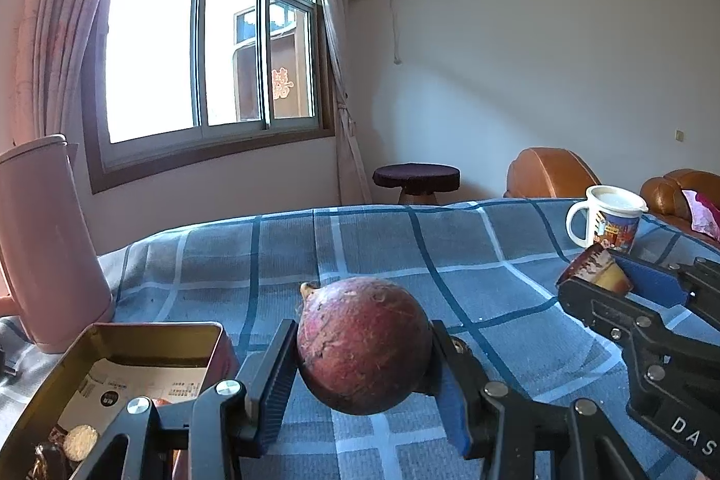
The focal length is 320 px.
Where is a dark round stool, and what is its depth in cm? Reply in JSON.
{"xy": [416, 176], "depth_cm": 206.0}
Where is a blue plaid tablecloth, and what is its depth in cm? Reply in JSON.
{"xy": [382, 251], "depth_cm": 38.6}
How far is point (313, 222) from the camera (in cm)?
40.8
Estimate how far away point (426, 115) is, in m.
2.379
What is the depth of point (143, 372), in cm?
21.3
